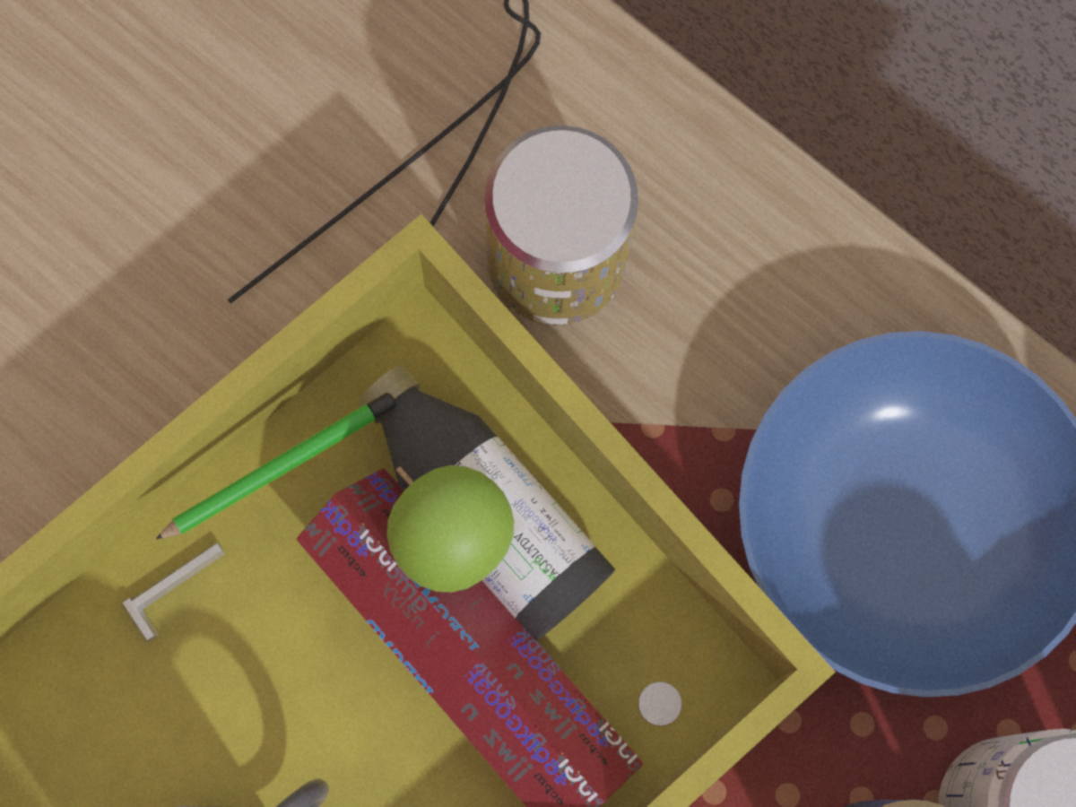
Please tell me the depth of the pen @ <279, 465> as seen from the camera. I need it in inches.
36.7
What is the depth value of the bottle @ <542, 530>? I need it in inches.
36.8
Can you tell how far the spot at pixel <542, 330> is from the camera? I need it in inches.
39.9
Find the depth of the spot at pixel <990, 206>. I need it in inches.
56.6
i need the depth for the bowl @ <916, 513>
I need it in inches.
39.0
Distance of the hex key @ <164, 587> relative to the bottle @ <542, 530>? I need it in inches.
7.8
